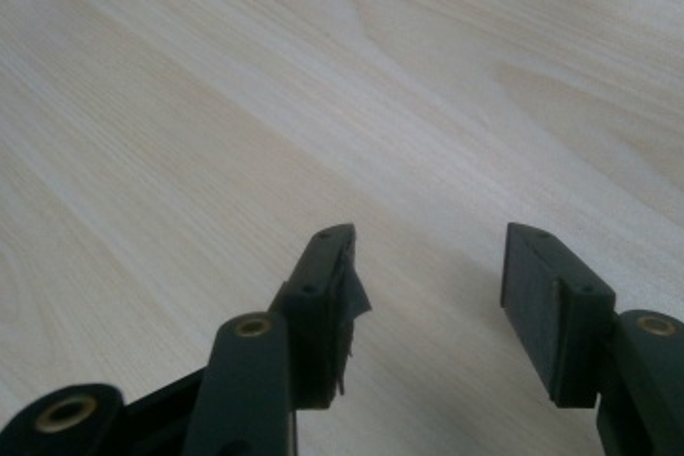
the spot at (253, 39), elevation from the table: 0.0 cm
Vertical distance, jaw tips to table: 2.6 cm
